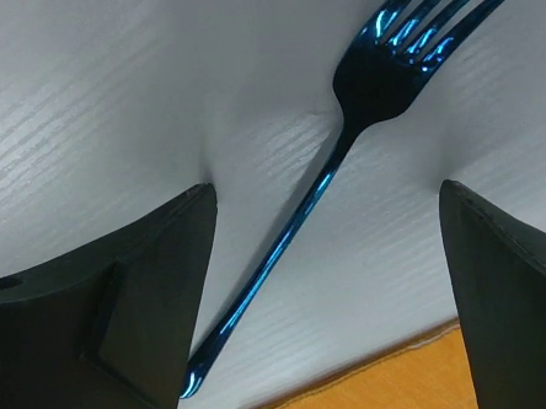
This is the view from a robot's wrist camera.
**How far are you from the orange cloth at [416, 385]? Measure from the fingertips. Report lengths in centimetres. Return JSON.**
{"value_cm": 11.6}

